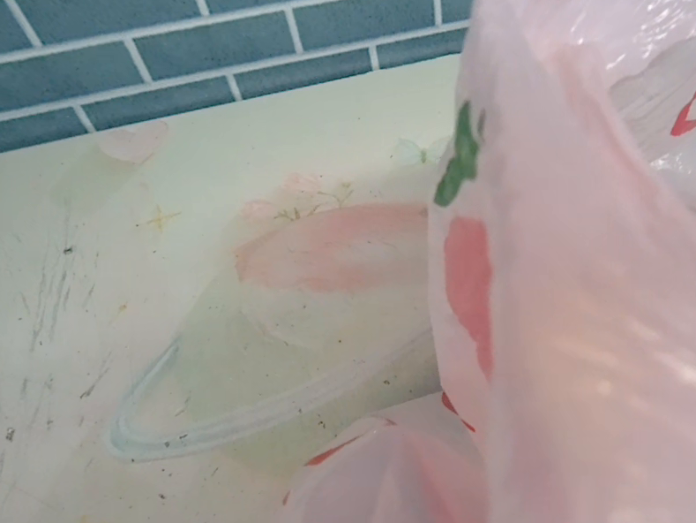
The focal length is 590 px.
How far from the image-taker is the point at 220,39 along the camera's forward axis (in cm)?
54.9

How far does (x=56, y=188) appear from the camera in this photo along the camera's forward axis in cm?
51.5

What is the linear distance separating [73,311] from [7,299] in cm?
4.7

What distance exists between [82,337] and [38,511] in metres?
0.104

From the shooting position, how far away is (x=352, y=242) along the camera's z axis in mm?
417

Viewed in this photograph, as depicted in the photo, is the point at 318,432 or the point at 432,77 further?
the point at 432,77

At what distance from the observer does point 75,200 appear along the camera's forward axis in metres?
0.501

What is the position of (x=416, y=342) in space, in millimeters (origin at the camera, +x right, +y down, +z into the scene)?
(43, 46, 354)

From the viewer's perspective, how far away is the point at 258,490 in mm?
318

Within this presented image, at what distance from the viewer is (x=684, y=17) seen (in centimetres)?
12.8

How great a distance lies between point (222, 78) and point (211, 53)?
20mm

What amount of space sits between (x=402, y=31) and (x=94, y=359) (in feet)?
1.170

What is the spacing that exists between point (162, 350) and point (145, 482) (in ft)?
0.263

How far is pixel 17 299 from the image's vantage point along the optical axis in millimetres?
446

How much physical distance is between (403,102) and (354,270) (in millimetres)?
170

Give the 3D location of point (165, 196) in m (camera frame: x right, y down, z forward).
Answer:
(-0.122, -0.039, 0.486)

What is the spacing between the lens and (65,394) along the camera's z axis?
1.270 feet

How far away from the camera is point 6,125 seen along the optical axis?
567 millimetres

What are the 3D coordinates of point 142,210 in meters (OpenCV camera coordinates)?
(-0.136, -0.029, 0.481)
